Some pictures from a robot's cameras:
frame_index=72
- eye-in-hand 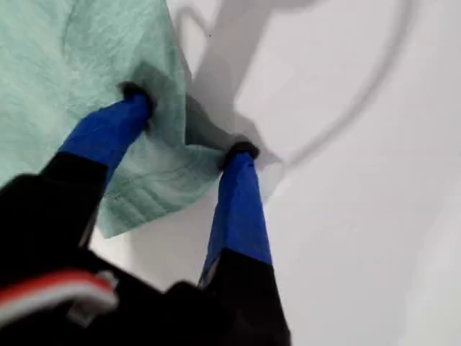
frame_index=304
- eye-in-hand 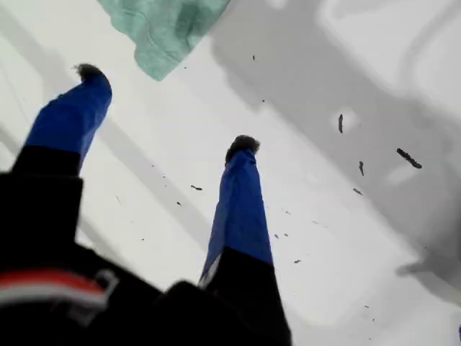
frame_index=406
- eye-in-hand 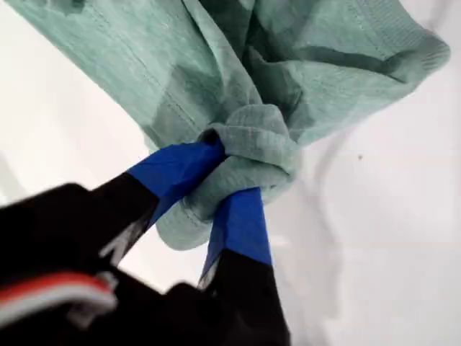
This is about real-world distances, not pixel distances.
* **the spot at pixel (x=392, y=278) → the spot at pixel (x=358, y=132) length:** 10.6 centimetres
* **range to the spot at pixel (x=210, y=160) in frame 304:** 26.0 centimetres
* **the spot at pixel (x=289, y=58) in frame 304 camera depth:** 19.5 centimetres
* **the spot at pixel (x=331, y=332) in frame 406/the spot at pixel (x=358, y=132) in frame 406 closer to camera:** the spot at pixel (x=358, y=132) in frame 406
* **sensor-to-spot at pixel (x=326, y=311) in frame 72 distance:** 21.8 centimetres
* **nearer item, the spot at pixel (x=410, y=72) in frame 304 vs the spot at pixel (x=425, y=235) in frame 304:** the spot at pixel (x=410, y=72) in frame 304
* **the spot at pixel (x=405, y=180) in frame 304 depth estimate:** 19.9 centimetres
